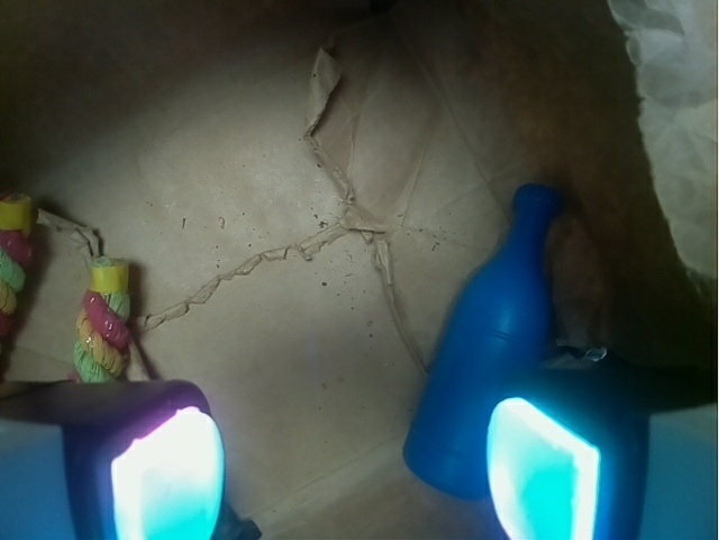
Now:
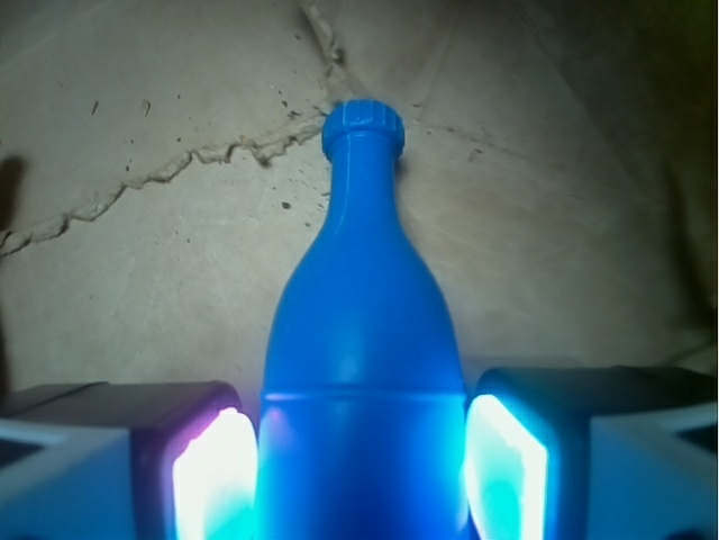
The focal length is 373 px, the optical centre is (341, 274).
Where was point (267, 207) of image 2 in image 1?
[313, 286]
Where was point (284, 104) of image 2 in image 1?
[316, 216]
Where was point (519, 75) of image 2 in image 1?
[464, 190]
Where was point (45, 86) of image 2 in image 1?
[140, 206]
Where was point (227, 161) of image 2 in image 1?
[284, 258]
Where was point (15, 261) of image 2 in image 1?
[156, 333]
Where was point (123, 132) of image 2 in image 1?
[210, 241]
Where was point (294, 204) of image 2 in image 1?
[329, 282]
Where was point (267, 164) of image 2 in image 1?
[310, 259]
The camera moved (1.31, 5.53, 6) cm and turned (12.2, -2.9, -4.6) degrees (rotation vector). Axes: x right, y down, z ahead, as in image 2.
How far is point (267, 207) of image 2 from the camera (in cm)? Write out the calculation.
Same point in image 1: (313, 286)
Lens distortion: small
Corrected for the turn = (313, 286) rotated by (-12.2, 2.9, 4.6) degrees = (327, 365)
Parallax in y = 365 - 207 = 158 px
Pixels from centre = 365 - 274 = 91 px
Depth = (focal length * move down - pixels from centre * move ahead) / parallax = (373 * 5.53 - 91 * 6) / 158 = (2062.69 - 546) / 158 = 1516.69 / 158 = 9.6 cm
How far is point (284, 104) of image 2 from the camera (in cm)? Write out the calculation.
Same point in image 1: (316, 216)
Lens distortion: small
Corrected for the turn = (316, 216) rotated by (-12.2, 2.9, 4.6) degrees = (337, 295)
Parallax in y = 295 - 104 = 191 px
Pixels from centre = 295 - 274 = 21 px
Depth = (focal length * move down - pixels from centre * move ahead) / parallax = (373 * 5.53 - 21 * 6) / 191 = (2062.69 - 126) / 191 = 1936.69 / 191 = 10.1 cm
